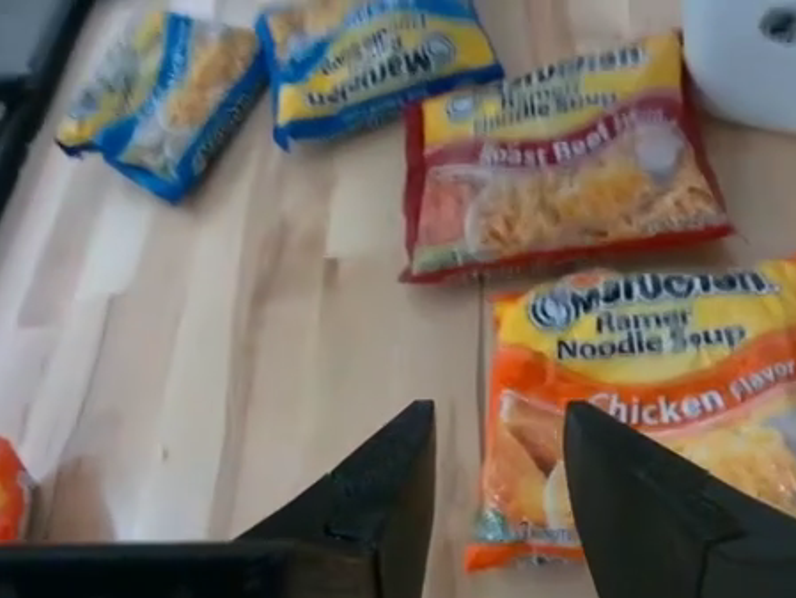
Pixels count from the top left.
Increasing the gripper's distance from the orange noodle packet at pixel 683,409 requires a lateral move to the left.
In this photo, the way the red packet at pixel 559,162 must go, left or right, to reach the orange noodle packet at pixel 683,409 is right.
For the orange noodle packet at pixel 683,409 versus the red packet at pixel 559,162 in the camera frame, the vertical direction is down.
